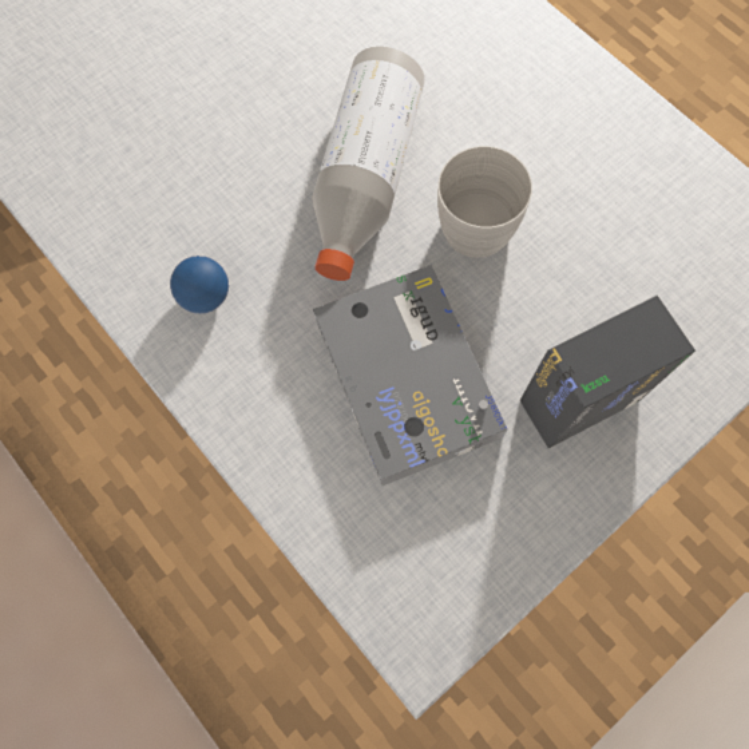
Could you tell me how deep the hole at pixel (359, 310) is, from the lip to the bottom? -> 0.8 cm.
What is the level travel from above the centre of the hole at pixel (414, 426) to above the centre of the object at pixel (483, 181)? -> 19.4 cm.
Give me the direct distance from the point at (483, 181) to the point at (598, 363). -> 23.0 cm.
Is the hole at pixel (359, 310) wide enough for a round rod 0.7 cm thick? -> Yes.
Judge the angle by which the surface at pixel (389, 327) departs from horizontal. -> 0°.
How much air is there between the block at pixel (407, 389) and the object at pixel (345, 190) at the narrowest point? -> 1.4 cm.
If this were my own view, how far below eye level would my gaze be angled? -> 72°.
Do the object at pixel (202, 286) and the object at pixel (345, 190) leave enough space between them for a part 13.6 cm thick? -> No.
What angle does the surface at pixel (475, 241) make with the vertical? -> 5°.
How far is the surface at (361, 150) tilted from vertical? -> 85°.
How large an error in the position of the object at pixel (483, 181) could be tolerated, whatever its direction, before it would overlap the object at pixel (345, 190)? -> 3.7 cm.
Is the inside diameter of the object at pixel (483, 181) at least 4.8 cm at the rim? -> Yes.
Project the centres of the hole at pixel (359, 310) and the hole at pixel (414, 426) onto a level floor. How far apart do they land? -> 10.5 cm.
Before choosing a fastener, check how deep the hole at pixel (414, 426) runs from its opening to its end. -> 0.8 cm.
